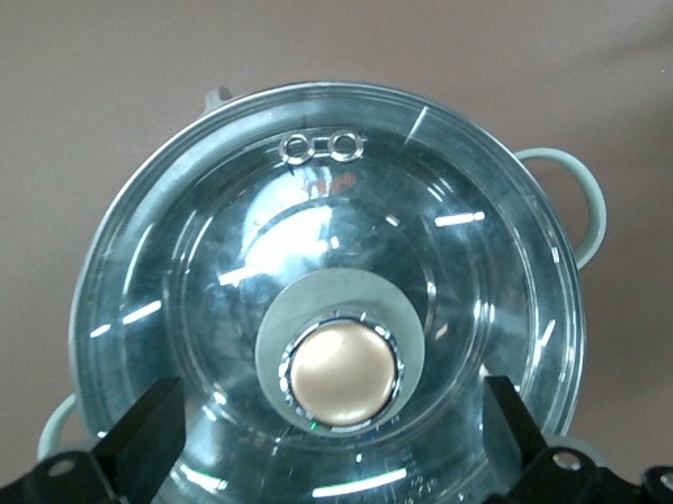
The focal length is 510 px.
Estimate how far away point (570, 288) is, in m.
0.232
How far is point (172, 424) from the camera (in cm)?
14.1
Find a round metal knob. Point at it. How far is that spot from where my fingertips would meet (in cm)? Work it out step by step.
Where the fingertips would meet: pixel (334, 387), depth: about 16.4 cm
Round metal knob: pixel (343, 373), depth: about 17.9 cm
Ahead = object depth - fingertip depth = 17.9 - 16.4 = 1.5 cm
Right of the fingertips: about 0.2 cm
Down from the fingertips: about 0.1 cm
Straight-line distance = sqrt(ahead^2 + right^2 + down^2) = sqrt(1.5^2 + 0.2^2 + 0.1^2) = 1.5 cm
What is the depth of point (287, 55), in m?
0.371
